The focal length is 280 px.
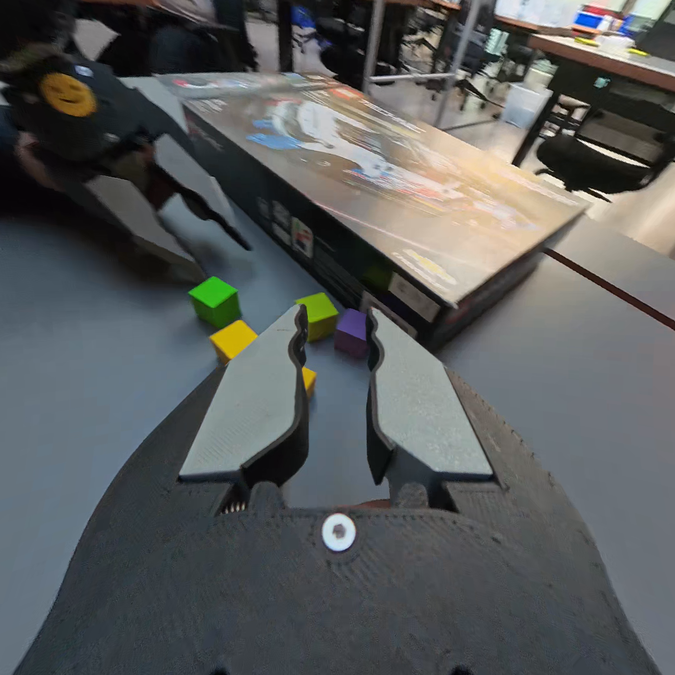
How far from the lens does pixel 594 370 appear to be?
0.256 metres

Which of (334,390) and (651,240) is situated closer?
(334,390)

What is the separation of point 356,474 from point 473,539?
13.8cm

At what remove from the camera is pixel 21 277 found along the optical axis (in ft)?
0.760

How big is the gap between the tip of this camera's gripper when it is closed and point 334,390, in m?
0.078

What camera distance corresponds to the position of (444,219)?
239 mm

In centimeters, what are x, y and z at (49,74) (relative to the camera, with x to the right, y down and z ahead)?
(-18.7, -17.0, 18.4)

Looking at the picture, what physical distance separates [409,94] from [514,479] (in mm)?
4694

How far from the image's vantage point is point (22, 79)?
0.177 metres

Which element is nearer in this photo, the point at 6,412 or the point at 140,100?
the point at 6,412

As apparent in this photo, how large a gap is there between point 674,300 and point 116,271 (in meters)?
0.606

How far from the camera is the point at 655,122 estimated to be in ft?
3.534

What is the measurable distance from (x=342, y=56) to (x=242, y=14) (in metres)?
1.004

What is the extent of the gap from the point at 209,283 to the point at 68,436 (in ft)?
0.424

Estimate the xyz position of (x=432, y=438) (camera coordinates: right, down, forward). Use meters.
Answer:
(0.024, 0.025, 0.071)

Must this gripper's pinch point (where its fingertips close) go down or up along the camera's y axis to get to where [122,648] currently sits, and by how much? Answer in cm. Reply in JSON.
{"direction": "down", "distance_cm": 5.6}

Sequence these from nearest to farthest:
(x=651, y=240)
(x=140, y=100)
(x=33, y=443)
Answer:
(x=33, y=443), (x=140, y=100), (x=651, y=240)

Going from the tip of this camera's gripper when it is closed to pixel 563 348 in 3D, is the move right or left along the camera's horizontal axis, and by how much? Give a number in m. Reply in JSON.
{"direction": "right", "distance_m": 0.214}

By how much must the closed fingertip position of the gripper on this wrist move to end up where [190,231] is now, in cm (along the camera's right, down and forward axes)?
(-15.4, -9.6, 14.3)

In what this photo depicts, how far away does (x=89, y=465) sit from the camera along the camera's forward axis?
160 mm

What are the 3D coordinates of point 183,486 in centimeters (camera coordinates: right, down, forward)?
(-3.3, 3.2, 6.0)

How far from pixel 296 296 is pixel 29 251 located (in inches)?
9.34

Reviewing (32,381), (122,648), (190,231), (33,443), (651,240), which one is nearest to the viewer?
(122,648)

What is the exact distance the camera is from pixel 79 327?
8.33 inches

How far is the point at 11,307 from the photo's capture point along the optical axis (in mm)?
213

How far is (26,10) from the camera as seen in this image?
0.127 m

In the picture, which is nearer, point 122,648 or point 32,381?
point 122,648
